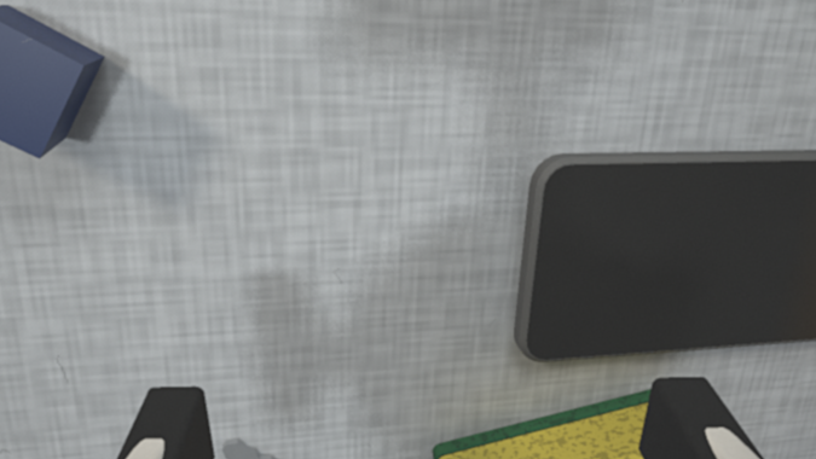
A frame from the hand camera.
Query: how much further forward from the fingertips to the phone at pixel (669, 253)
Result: 8.8 centimeters
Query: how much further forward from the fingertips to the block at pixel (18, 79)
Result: 4.7 centimeters
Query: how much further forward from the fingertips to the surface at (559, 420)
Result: 7.8 centimeters
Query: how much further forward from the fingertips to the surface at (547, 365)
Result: 8.5 centimeters
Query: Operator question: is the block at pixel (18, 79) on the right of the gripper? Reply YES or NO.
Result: NO
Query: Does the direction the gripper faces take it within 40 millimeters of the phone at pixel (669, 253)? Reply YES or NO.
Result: NO
